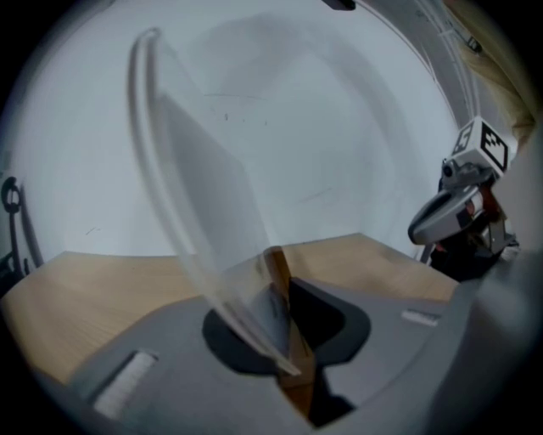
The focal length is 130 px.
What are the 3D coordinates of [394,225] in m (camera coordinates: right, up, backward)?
(0.408, -0.038, -0.351)

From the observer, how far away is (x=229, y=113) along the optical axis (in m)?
0.18

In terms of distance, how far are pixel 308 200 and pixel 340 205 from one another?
3.36 inches

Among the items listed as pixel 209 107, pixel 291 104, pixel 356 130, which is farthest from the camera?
pixel 356 130

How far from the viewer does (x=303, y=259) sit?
0.714 ft

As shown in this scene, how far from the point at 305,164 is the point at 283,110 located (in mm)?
113

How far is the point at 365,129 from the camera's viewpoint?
251mm

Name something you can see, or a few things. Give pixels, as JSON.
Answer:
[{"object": "clear sheet", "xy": [199, 212]}]

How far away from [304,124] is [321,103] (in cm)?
7.4

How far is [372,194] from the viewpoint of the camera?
0.29m

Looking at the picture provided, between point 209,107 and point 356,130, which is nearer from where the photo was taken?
point 209,107

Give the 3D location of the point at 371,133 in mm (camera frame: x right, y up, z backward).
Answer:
(249, 212, -257)

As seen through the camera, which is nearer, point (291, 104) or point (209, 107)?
point (209, 107)

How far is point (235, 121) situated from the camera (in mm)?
189

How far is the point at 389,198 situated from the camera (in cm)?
31.6

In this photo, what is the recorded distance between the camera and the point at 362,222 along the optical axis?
0.30 meters

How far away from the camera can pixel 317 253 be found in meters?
0.23

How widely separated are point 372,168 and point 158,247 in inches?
20.38
